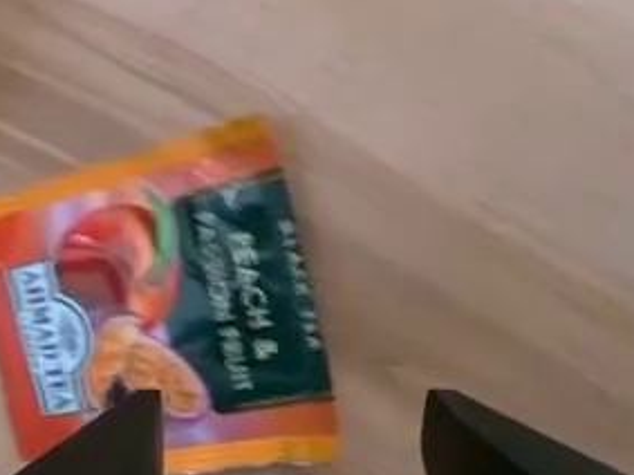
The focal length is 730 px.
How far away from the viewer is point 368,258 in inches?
5.31

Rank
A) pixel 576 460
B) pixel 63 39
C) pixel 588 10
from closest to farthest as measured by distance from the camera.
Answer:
pixel 576 460, pixel 588 10, pixel 63 39

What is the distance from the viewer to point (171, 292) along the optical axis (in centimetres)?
14.0

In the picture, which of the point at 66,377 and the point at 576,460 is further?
the point at 66,377

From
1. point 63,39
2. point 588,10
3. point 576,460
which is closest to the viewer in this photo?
point 576,460

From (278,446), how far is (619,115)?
8.2 centimetres

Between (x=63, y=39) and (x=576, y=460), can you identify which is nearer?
(x=576, y=460)

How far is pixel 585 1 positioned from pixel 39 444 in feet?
0.44

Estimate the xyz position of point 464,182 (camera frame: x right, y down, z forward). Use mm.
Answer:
(25, -9, 130)

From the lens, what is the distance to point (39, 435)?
15.1 cm

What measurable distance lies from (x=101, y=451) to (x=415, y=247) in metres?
0.07

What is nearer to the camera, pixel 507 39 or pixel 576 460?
pixel 576 460

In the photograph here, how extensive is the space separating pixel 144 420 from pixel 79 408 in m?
0.07

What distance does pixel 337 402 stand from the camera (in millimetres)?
138

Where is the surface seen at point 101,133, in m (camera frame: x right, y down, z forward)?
(-0.044, -0.021, 0.147)

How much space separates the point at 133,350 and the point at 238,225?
0.04 metres

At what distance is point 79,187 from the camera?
0.14 m

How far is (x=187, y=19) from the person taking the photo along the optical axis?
0.14 meters

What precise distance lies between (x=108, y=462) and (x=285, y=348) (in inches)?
2.44

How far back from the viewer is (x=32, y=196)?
0.15 meters

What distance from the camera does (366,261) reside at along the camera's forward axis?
0.443ft

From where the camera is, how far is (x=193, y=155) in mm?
139

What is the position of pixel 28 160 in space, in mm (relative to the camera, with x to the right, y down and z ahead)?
(-62, -17, 152)
